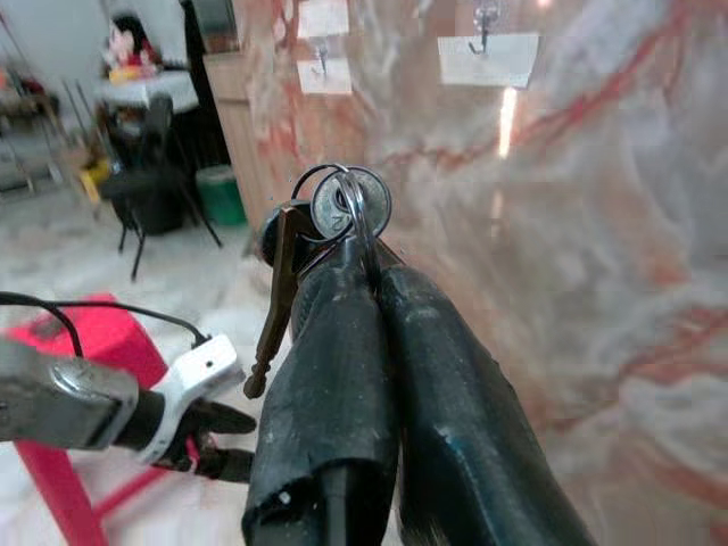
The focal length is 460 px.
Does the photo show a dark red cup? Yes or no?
No.
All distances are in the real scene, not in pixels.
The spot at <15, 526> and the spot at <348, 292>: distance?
146.5 centimetres.
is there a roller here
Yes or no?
No.
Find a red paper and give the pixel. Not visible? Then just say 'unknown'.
unknown
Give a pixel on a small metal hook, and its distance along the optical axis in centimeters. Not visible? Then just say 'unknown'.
<486, 25>, 32.1 centimetres
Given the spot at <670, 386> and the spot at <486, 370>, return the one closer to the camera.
The spot at <486, 370>.
